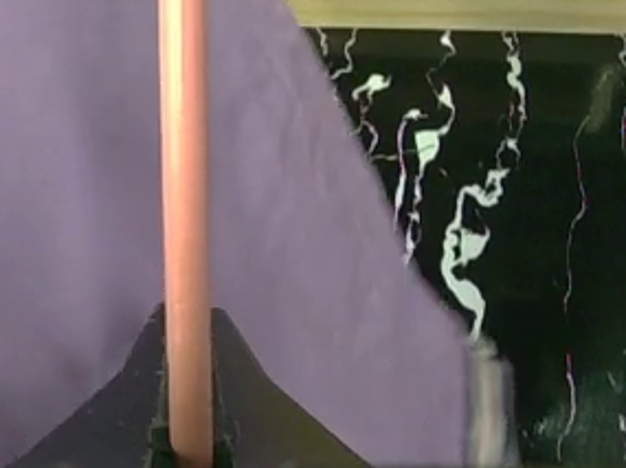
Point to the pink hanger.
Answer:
(181, 7)

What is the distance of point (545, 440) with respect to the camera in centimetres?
46.6

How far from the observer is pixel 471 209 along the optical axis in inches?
19.35

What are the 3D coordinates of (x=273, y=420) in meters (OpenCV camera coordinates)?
(-0.004, 0.020, 0.093)

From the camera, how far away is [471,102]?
500 mm

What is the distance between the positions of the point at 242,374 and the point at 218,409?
12mm

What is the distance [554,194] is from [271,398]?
40.8 cm

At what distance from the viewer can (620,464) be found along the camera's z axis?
457 millimetres

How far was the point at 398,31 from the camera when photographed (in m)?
0.514

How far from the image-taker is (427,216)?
0.496m

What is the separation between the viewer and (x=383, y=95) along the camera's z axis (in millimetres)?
512

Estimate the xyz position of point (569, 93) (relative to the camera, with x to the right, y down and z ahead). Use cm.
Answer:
(13.9, -7.7, 48.9)

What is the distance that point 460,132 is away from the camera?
49.9 centimetres
